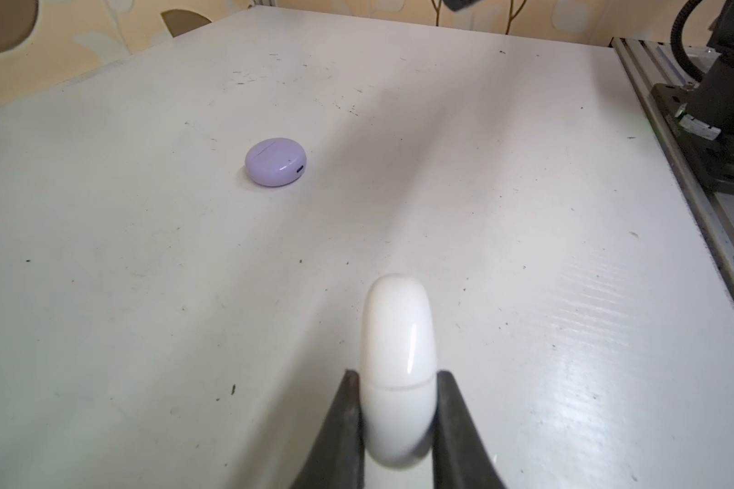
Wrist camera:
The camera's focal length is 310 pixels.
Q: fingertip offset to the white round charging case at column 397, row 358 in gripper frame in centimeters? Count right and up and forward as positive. [0.0, 2.3, -0.8]
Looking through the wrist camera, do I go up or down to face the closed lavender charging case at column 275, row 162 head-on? up
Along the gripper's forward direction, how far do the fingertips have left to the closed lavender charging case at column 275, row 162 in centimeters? 18.2
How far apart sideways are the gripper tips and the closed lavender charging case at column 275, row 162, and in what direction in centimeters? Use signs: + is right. -9.9
